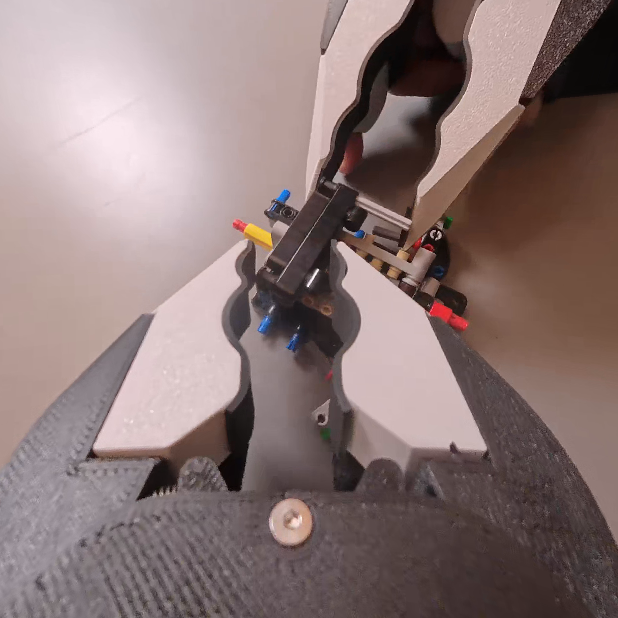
Comparing the model at [389, 257] with the spot at [224, 306], the object at greater depth is the model at [389, 257].
Comparing the black beam at [306, 244] with the spot at [107, 56], the object at greater depth is the spot at [107, 56].
Comparing the spot at [511, 286] with the spot at [306, 91], the object at greater depth is the spot at [306, 91].
The spot at [600, 41] has a depth from the camera of 214 mm.
